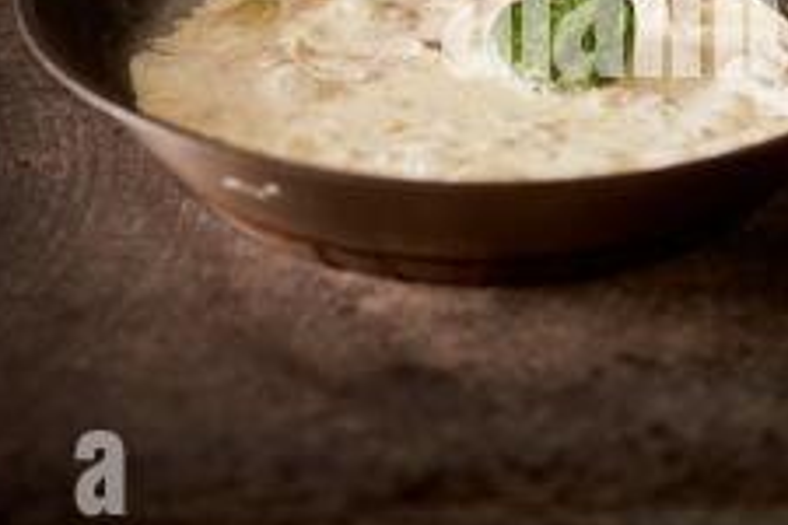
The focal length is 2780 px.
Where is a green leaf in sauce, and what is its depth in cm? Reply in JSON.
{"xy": [569, 33], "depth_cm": 84.7}
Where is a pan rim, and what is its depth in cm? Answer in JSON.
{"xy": [467, 183], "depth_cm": 73.3}
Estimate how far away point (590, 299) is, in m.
0.792
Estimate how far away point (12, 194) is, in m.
0.828
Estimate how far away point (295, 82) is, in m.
0.855
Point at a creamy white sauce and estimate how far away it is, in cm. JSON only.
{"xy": [446, 71], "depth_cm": 86.7}
